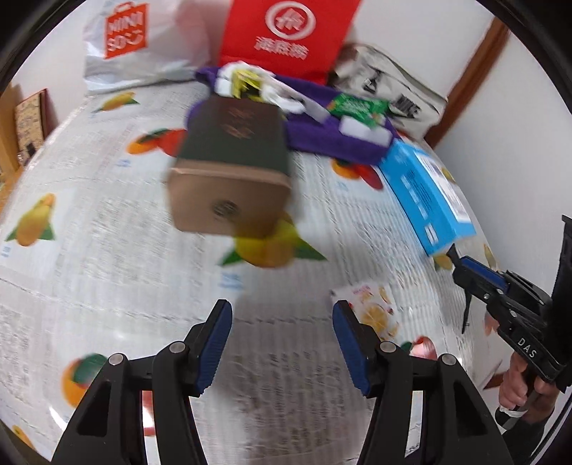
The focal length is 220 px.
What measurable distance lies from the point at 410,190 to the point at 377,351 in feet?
0.81

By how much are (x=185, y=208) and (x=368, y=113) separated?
0.30m

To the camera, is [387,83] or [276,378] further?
[387,83]

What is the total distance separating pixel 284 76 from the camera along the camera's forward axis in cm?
31.7

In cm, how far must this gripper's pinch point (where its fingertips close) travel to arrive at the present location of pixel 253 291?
3.0

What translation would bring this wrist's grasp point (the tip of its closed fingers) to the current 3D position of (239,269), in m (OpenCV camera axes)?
(-0.031, -0.020, 0.027)

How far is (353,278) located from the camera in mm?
183

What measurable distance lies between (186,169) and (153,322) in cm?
9.8

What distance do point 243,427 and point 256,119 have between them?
0.22 m

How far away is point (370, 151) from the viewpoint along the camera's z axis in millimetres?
264

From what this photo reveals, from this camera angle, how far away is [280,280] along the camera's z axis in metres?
0.16

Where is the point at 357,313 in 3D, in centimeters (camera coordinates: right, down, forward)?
(6.1, 5.3, 16.7)

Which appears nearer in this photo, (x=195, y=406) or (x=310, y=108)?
(x=195, y=406)

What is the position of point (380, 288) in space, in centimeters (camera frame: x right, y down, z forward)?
(9.0, 3.7, 18.6)

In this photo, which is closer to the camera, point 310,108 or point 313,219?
point 313,219

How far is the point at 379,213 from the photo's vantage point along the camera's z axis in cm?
24.3

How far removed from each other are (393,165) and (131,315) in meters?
0.34

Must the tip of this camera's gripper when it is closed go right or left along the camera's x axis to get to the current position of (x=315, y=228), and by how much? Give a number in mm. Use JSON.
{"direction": "right", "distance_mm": 31}

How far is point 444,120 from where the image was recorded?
1.700ft

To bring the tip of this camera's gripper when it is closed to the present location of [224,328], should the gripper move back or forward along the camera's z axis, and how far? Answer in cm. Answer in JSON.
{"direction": "back", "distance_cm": 2.9}

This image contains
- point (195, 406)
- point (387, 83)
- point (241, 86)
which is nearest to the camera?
point (195, 406)

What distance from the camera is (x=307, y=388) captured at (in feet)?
0.42

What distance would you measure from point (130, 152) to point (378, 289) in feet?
0.95

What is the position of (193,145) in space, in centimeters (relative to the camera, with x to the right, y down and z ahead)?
(-5.7, -6.6, 12.2)

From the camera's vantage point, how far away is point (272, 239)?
0.18 metres

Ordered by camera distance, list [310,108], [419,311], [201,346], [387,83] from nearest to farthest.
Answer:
[201,346], [419,311], [310,108], [387,83]

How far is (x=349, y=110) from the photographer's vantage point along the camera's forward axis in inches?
11.83
